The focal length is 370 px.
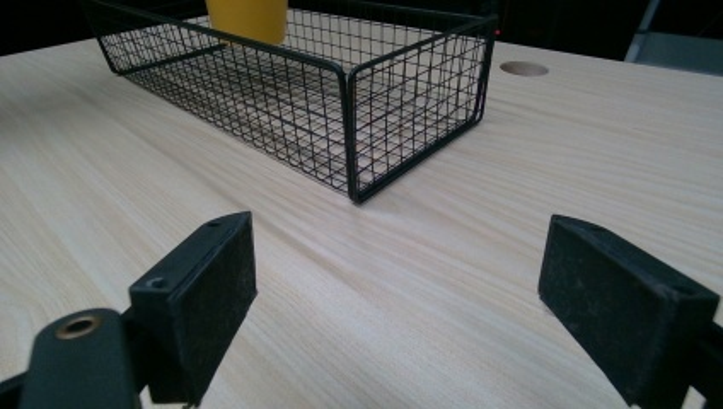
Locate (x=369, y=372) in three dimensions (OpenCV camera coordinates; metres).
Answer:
(0.003, 0.062, 0.136)

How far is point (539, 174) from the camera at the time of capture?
23.5 cm

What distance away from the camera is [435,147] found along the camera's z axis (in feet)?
0.850

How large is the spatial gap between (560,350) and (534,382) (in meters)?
0.019

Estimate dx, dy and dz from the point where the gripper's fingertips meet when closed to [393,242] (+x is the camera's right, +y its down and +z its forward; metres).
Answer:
(0.008, 0.011, 0.077)

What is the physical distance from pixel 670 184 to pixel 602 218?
0.065m

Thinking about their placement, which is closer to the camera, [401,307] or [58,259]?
[401,307]

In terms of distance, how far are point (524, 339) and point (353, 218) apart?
4.00 inches

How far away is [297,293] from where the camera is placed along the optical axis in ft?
0.544

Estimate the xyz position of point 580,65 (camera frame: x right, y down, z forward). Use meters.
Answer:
(0.237, -0.150, 0.394)

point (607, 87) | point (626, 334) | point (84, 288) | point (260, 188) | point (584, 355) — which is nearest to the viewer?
point (626, 334)

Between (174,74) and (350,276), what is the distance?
0.345 m

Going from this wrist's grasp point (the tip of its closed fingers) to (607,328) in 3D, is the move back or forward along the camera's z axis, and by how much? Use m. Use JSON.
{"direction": "back", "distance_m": 0.043}

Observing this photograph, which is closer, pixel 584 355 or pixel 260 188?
pixel 584 355

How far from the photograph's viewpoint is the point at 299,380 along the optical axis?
13.5 centimetres

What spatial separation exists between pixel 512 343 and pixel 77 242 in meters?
0.219

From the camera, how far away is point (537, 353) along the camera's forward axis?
0.140m

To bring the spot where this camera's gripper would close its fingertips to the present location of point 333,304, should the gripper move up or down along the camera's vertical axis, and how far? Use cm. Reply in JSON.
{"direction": "down", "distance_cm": 3.5}

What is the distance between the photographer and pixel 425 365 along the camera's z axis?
0.138 m

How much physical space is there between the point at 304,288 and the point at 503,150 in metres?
0.173

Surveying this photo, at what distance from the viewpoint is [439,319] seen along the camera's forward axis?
0.153 meters

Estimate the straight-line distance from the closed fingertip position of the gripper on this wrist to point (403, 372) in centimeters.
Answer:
5.9

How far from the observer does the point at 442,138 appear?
0.868 feet

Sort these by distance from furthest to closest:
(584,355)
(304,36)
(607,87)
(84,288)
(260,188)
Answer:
(304,36), (607,87), (260,188), (84,288), (584,355)

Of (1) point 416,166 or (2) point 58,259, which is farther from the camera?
(1) point 416,166

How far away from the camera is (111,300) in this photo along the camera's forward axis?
0.541ft

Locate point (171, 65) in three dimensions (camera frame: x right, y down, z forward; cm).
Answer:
(-21.5, -16.0, 41.9)
